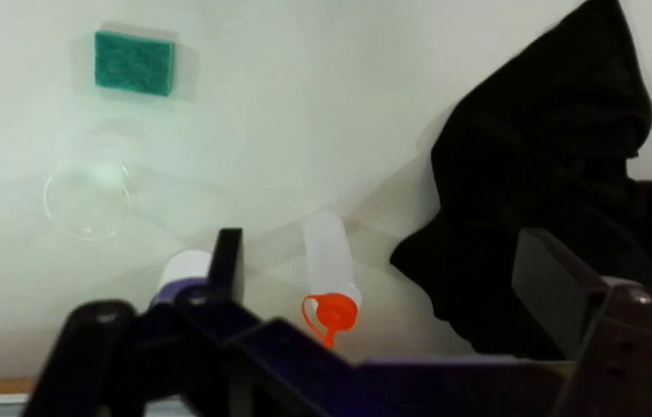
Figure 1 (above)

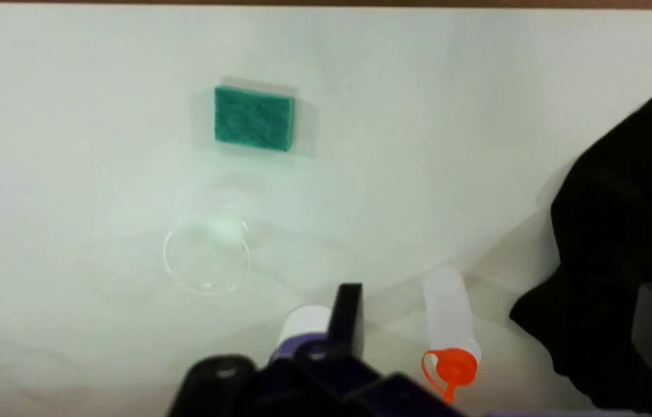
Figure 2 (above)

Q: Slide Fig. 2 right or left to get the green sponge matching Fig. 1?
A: left
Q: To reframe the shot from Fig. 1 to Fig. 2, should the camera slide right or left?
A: left
